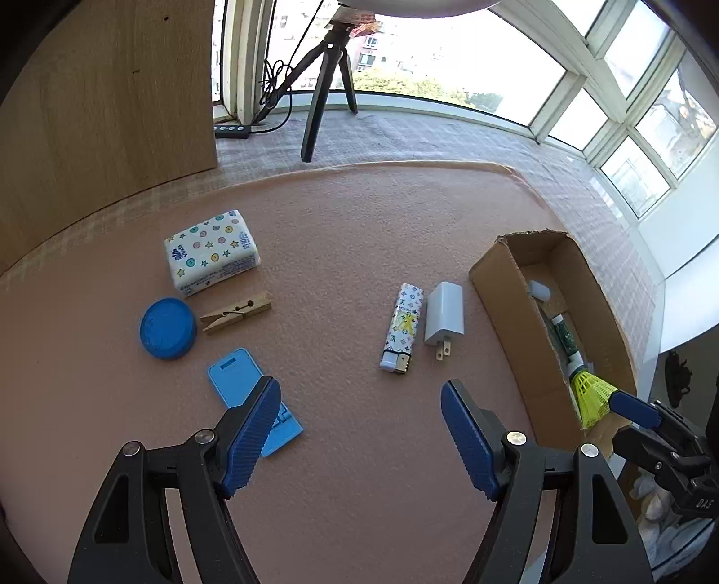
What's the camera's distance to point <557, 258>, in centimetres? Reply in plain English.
In this image, the depth of point <557, 258> is roughly 31.3 cm.
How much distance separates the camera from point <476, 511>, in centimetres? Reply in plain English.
Seen from the camera, point <476, 511> lies at a depth of 17.9 cm.
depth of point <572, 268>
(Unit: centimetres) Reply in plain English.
The estimated depth of point <572, 268> from the camera is 29.6 cm.
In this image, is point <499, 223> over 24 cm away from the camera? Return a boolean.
True
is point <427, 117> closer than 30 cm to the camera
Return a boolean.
False
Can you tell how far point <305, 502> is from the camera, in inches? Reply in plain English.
Looking through the camera, point <305, 502> is about 6.3 in away.
